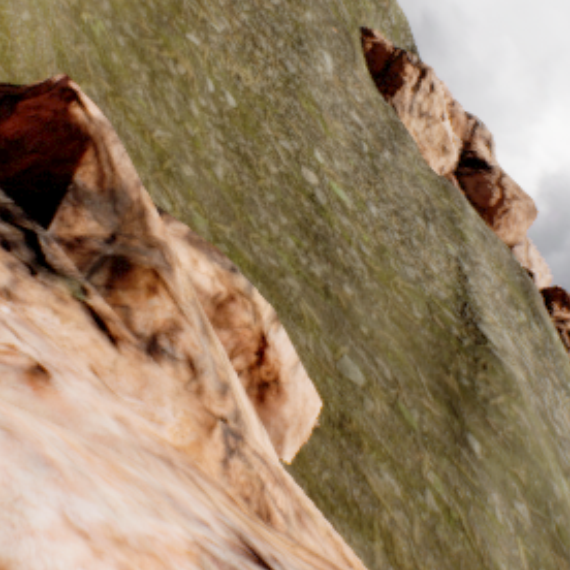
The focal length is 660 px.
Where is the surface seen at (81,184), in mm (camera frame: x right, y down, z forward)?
(-3861, -1963, 12223)

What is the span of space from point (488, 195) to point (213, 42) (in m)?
37.6

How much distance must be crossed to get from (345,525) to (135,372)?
9196mm

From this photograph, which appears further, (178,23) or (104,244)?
(178,23)

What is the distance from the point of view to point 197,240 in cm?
1598

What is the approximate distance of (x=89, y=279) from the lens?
1119cm

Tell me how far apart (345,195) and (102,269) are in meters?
25.8

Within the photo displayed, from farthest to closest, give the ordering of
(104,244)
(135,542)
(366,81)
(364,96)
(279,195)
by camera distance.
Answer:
(366,81) > (364,96) > (279,195) > (104,244) > (135,542)

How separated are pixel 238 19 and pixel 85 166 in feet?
94.3

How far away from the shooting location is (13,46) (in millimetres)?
16390

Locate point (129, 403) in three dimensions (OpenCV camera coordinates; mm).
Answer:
(-2141, 1524, 9320)

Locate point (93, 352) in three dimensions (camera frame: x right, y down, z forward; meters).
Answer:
(-2.76, 0.88, 9.68)

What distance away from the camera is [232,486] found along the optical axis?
9601mm

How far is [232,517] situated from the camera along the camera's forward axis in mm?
7524

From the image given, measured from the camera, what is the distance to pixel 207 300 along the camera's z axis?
50.3 ft

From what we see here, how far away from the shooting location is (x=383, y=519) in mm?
18608

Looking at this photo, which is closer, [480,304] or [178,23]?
[178,23]

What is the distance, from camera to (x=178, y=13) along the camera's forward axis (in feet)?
99.9

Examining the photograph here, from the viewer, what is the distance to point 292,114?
36276 mm

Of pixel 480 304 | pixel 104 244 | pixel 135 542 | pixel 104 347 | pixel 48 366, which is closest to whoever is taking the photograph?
pixel 135 542

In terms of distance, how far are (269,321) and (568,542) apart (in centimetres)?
1839

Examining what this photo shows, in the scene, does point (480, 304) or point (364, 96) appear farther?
point (364, 96)

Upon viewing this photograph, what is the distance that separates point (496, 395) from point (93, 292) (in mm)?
24313
